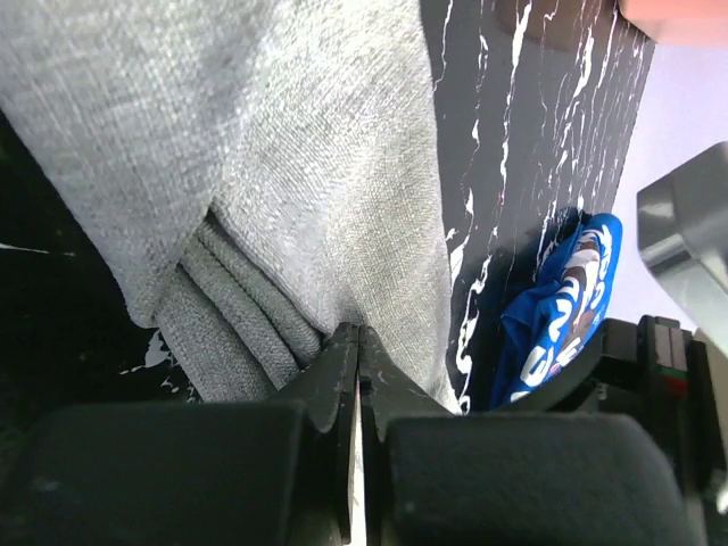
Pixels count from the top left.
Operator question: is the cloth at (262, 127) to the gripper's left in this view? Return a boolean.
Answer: True
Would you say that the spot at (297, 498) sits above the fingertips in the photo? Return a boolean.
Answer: False.
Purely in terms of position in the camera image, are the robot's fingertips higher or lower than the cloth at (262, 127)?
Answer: The robot's fingertips are lower in the camera image.
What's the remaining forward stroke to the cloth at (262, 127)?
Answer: About 6 millimeters, forward only.
